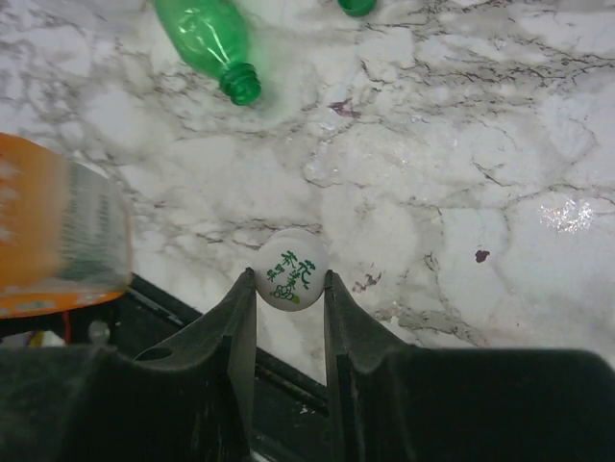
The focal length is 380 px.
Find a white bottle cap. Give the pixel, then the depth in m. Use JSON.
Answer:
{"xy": [290, 269], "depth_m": 0.142}

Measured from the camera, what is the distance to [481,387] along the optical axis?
0.104 ft

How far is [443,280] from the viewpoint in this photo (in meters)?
0.263

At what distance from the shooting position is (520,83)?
24.2 cm

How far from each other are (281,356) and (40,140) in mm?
393

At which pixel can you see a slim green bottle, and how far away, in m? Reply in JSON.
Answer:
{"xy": [211, 38], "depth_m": 0.285}

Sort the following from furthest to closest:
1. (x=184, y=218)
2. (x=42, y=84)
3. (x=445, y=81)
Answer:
(x=42, y=84) → (x=184, y=218) → (x=445, y=81)

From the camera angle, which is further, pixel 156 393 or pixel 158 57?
pixel 158 57

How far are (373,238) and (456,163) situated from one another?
7.9 centimetres

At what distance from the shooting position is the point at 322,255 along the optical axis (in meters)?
0.146

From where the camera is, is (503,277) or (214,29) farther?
(214,29)

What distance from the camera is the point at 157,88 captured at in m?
0.370

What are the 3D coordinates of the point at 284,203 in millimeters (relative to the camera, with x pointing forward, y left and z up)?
(313, 21, 25)

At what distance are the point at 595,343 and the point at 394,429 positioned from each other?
0.255 meters

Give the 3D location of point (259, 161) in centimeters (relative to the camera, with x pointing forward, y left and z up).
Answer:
(32.2, 4.3, 6.2)

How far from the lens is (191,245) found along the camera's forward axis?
0.354 m

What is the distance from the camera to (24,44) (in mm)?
459

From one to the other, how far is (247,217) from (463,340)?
0.196 metres

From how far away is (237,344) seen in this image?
87mm
